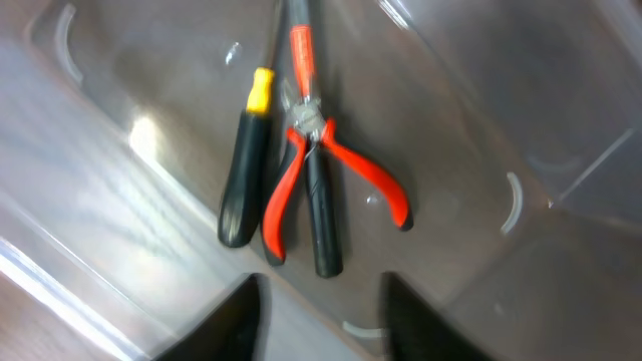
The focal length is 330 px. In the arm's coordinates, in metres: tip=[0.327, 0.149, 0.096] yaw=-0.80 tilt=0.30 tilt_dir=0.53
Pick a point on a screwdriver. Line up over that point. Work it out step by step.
Screwdriver: pixel (242, 202)
Going straight down, the gripper lands at: (306, 215)
Error right in the image ≈ -0.036 m
Error up in the image ≈ 0.010 m
Image right, in the arm's axes = (cos(yaw), sin(yaw)) = (cos(-0.80), sin(-0.80)) = (0.697, -0.717)
Image up, in the arm's axes = (-sin(yaw), cos(yaw)) = (0.717, 0.697)
Move = error right · image right + error up · image up = -0.036 · (0.697, -0.717) + 0.010 · (0.717, 0.697) = (-0.018, 0.033) m
Goal = tip + move = (0.327, 0.149) + (-0.018, 0.033) = (0.309, 0.182) m
Length of the move = √((-0.018)² + 0.033²) = 0.038 m
Lined up already (within 0.02 m)? 0.038 ≥ 0.02, so no
